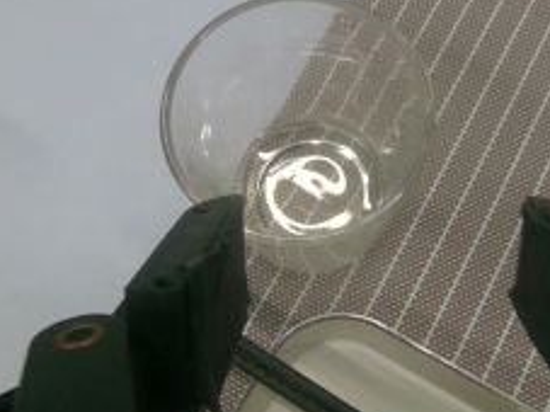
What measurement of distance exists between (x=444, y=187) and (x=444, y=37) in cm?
7.3

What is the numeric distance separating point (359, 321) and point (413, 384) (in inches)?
1.21

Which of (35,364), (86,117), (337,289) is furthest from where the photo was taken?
(86,117)

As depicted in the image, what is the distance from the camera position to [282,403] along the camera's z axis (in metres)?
0.201

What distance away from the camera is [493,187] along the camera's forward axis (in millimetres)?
213

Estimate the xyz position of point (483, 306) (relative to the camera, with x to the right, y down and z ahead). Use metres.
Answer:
(0.082, 0.040, 0.201)

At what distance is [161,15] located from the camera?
25.5 cm

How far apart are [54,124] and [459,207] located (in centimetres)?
18.1

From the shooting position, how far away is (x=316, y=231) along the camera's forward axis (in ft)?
0.714

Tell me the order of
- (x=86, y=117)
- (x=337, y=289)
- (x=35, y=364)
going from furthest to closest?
(x=86, y=117) → (x=337, y=289) → (x=35, y=364)

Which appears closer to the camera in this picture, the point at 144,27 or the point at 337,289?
the point at 337,289

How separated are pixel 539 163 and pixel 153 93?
0.172 m

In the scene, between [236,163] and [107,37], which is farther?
[107,37]

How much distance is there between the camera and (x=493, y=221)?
8.23 inches

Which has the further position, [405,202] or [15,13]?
[15,13]

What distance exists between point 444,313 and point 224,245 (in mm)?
145

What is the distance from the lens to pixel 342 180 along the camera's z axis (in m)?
0.222

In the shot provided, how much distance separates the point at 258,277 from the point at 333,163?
57mm

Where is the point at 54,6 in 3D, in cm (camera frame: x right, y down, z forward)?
(-10.5, -9.6, 26.3)

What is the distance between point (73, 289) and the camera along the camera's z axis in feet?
0.737

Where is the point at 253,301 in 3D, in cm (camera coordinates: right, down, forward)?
(-0.8, 3.8, 21.4)

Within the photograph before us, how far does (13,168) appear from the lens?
243mm

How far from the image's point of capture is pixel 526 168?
8.39 inches
